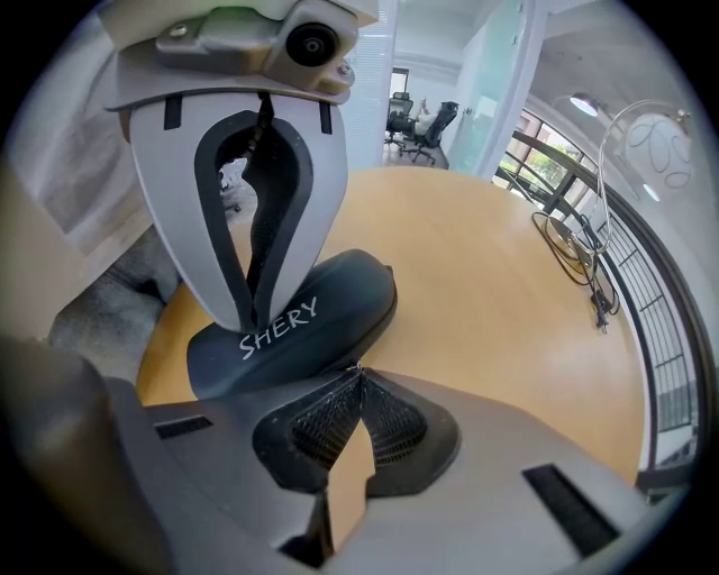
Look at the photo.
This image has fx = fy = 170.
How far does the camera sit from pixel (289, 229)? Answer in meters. 0.084 m
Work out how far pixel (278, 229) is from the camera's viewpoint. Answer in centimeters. 8.1 cm
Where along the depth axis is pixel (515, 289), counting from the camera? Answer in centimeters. 17.0 cm
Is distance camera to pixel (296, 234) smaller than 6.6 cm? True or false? False
